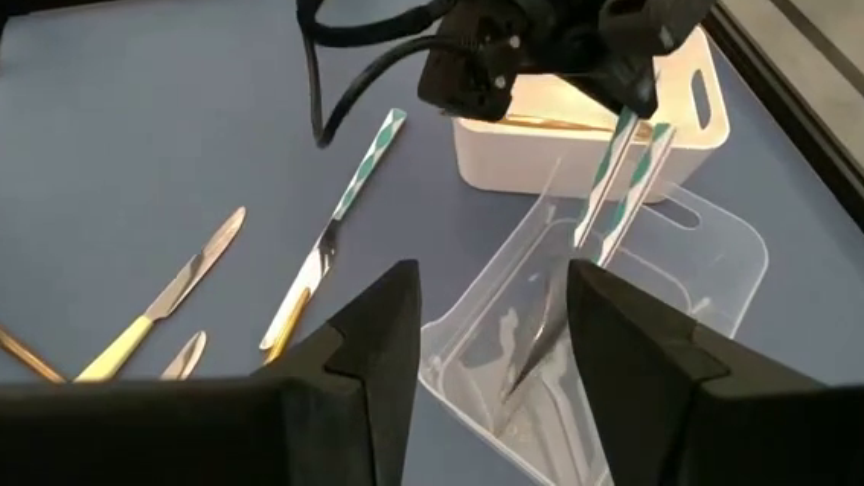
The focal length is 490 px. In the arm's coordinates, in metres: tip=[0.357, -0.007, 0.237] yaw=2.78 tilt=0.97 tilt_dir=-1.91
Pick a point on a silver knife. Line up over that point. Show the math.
Silver knife: at (188, 281)
Going straight down, the gripper lands at: (471, 462)
Error right in the picture ~ -0.208 m
Error up in the picture ~ 0.121 m
Picture right, in the arm's axes = (cos(yaw), sin(yaw)) = (cos(2.78), sin(2.78)) = (-0.935, 0.354)
Picture up, in the arm's axes = (-sin(yaw), cos(yaw)) = (-0.354, -0.935)
Move = error right * picture right + error up * picture up = -0.208 * (-0.935, 0.354) + 0.121 * (-0.354, -0.935) = (0.152, -0.187) m
New position = tip + move = (0.357, -0.007) + (0.152, -0.187) = (0.509, -0.194) m
Length of the move = sqrt(0.152**2 + (-0.187)**2) = 0.241 m
Lined up before moving (within 0.02 m)? 0.241 >= 0.02, so no
